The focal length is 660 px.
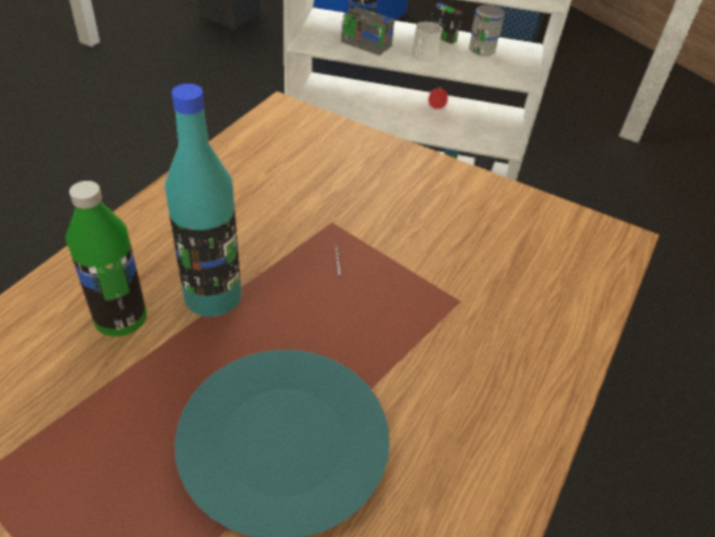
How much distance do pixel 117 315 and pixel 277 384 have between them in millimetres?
211

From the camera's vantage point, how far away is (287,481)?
688 mm

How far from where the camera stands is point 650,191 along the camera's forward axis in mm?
2449

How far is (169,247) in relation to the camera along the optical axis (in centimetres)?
92.9

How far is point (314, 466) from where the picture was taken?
2.303 ft

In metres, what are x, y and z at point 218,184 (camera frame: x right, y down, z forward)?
(-0.153, -0.092, 0.718)

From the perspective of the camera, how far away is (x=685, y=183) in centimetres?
250.0

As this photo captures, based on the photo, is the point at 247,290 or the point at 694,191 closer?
the point at 247,290

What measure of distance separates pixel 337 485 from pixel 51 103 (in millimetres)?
2406

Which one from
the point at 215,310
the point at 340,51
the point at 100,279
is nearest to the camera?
the point at 100,279

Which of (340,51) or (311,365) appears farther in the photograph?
(340,51)

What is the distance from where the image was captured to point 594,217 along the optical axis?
1.05 m

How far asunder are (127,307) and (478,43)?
131.4 centimetres

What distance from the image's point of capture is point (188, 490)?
0.66 metres

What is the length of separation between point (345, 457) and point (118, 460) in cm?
24.4

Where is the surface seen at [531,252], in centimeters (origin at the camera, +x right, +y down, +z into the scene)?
(25.7, -2.3, 97.7)

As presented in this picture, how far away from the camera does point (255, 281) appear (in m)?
0.89
